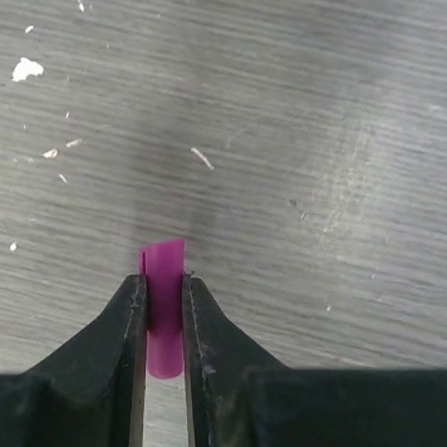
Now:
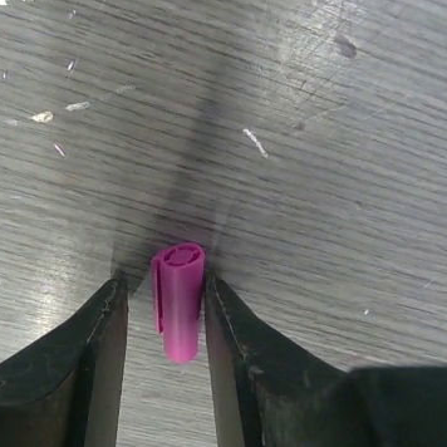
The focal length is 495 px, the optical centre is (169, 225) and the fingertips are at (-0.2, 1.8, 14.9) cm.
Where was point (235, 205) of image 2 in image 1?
[196, 212]
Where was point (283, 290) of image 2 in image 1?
[251, 290]
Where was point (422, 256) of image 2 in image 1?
[361, 247]
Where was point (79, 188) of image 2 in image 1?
[78, 208]
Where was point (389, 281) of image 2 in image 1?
[340, 274]
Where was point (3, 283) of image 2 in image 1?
[24, 300]
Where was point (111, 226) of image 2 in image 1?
[104, 239]
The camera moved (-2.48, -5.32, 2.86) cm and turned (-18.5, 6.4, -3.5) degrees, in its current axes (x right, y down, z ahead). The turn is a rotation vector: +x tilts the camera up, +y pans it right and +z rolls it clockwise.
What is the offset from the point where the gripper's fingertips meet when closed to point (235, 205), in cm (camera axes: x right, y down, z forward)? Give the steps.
In image 1: (196, 212)
Lens distortion: small
Corrected for the turn = (196, 212) rotated by (18.5, -6.4, 3.5) degrees = (146, 45)
Disparity in y = 45 - 205 = -160 px
Pixels from centre = 45 - 225 = -180 px
Depth = (focal length * move down - pixels from centre * move ahead) / disparity = (495 * (-5.32) - (-180) * 2.86) / (-160) = (-2633.4 - (-514.8)) / (-160) = -2118.6 / (-160) = 13.2 cm
Right of the camera = (x - centre x) * depth / focal length = (235 - 169) * 13.2 / 495 = 1.8 cm
Down from the camera = (y - centre y) * depth / focal length = (205 - 225) * 13.2 / 495 = -0.5 cm
Offset = (right, down, depth) - fingertips = (1.8, -0.5, 13.2) - (-0.2, 1.8, 14.9) = (2.0, -2.3, -1.7) cm
Would the fingertips close on that exact spot? no
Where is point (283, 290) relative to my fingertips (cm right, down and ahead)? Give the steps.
In image 1: (251, 290)
Lens distortion: small
Corrected for the turn = (251, 290) rotated by (18.5, -6.4, 3.5) degrees = (196, 132)
Disparity in y = 132 - 290 = -158 px
Pixels from centre = 132 - 225 = -93 px
Depth = (focal length * move down - pixels from centre * move ahead) / disparity = (495 * (-5.32) - (-93) * 2.86) / (-158) = (-2633.4 - (-265.98)) / (-158) = -2367.42 / (-158) = 15.0 cm
Right of the camera = (x - centre x) * depth / focal length = (283 - 169) * 15.0 / 495 = 3.5 cm
Down from the camera = (y - centre y) * depth / focal length = (290 - 225) * 15.0 / 495 = 2.0 cm
Offset = (right, down, depth) - fingertips = (3.5, 2.0, 15.0) - (-0.2, 1.8, 14.9) = (3.7, 0.2, 0.1) cm
Would the fingertips close on that exact spot? maybe
